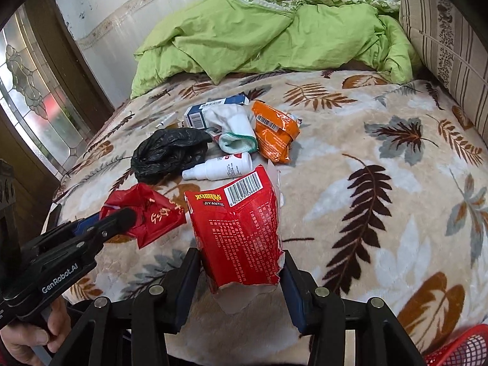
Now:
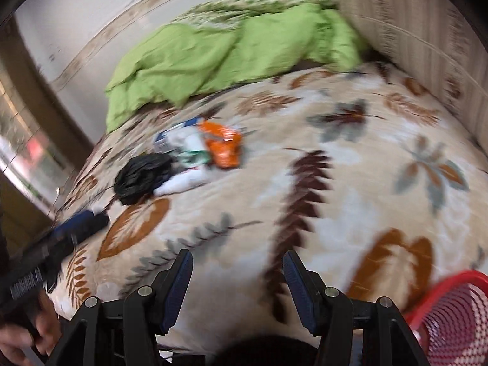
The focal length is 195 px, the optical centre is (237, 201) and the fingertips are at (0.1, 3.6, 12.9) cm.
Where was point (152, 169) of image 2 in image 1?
[183, 148]
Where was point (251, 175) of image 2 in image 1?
[304, 178]
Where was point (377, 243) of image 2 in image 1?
[425, 287]
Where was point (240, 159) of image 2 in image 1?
[290, 155]
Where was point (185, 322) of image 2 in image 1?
[204, 342]
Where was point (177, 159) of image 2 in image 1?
[213, 140]
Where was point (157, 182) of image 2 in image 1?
[187, 163]
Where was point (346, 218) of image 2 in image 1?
[402, 253]
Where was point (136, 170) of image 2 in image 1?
[163, 145]
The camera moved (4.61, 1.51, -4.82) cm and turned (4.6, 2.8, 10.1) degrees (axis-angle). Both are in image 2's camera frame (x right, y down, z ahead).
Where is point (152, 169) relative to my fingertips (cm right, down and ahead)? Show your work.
In image 1: (183, 148)
Lens distortion: too large to triangulate
Estimated depth ≈ 30.2 cm
Right of the camera ≈ -14.2 cm
Down from the camera ≈ -5.3 cm
From the fingertips = (right, down, depth) - fingertips = (-14.2, -5.3, 30.2) - (0.1, 3.6, 12.9) = (-14.3, -8.9, 17.3) cm
Would closing now pinch that exact spot? no
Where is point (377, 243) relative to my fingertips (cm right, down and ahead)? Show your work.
In image 1: (425, 287)
Lens distortion: too large to triangulate
Estimated depth ≈ 15.9 cm
Right of the camera ≈ 14.4 cm
Down from the camera ≈ 4.3 cm
From the fingertips = (right, down, depth) - fingertips = (14.4, 4.3, 15.9) - (0.1, 3.6, 12.9) = (14.3, 0.7, 3.0) cm
Would closing now pinch that exact spot? no
